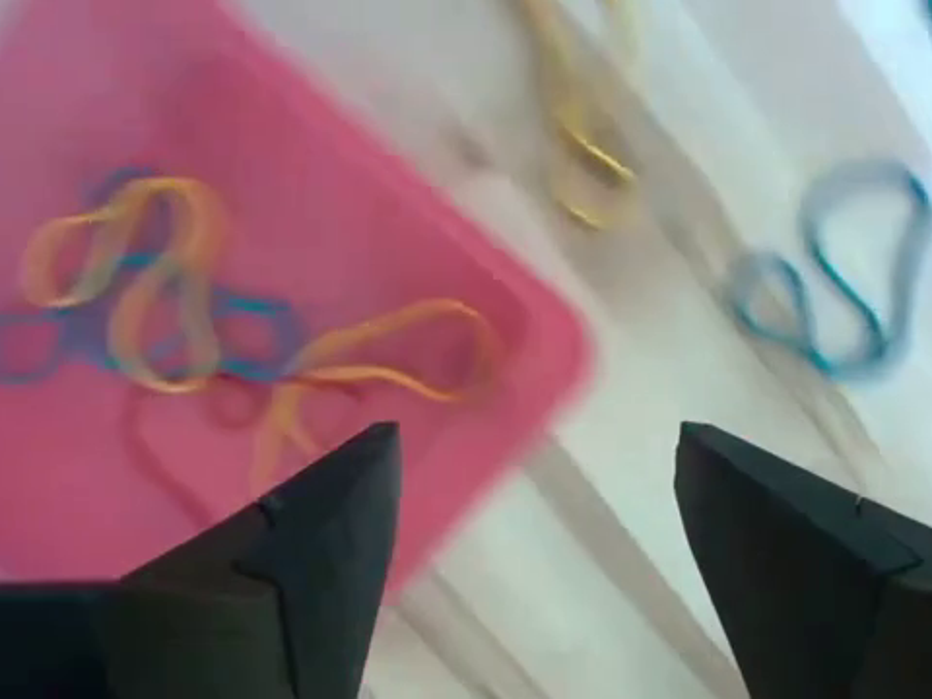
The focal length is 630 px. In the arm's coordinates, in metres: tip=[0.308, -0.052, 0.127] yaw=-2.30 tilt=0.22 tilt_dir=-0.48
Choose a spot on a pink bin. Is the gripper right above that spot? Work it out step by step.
Pink bin: pixel (115, 84)
Spot straight below the gripper: (538, 345)
Offset right in the picture ≈ -0.158 m
Offset up in the picture ≈ 0.097 m
Picture right, in the arm's axes = (cos(yaw), sin(yaw)) = (cos(-2.30), sin(-2.30)) = (-0.666, -0.746)
Picture up, in the arm's axes = (-sin(yaw), cos(yaw)) = (0.746, -0.666)
Move = offset right · picture right + offset up · picture up = -0.158 · (-0.666, -0.746) + 0.097 · (0.746, -0.666) = (0.178, 0.053) m
Target = tip + move = (0.308, -0.052) + (0.178, 0.053) = (0.486, 0.001) m
Length of the move = √(0.178² + 0.053²) = 0.186 m
Lined up (within 0.02 m)? 0.186 ≥ 0.02, so no
